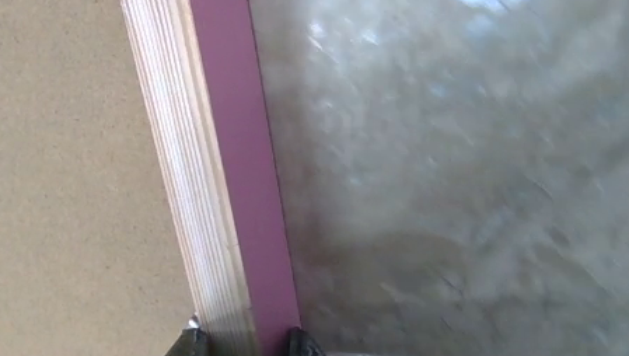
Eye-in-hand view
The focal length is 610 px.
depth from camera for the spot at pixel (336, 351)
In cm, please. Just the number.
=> 14.9
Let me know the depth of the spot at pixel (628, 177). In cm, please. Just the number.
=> 10.8
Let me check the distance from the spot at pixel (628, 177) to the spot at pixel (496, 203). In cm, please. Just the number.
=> 2.2
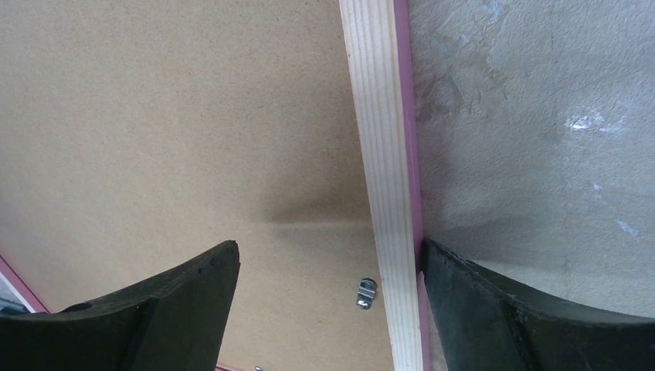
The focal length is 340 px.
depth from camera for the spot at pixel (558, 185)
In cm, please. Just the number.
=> 11.6
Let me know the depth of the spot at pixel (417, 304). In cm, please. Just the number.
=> 14.9
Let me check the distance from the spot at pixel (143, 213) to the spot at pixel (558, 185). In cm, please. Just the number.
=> 23.5
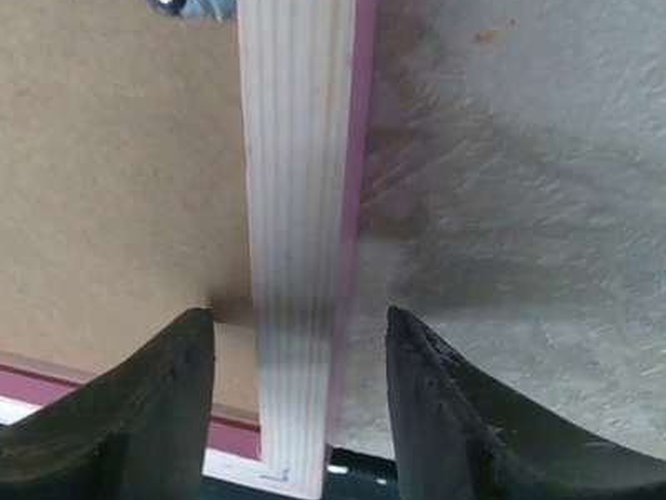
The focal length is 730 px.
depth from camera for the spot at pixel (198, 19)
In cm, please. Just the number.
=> 10.6
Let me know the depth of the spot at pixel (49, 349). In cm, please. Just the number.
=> 18.5
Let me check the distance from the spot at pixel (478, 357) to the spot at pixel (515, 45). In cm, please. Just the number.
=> 7.8
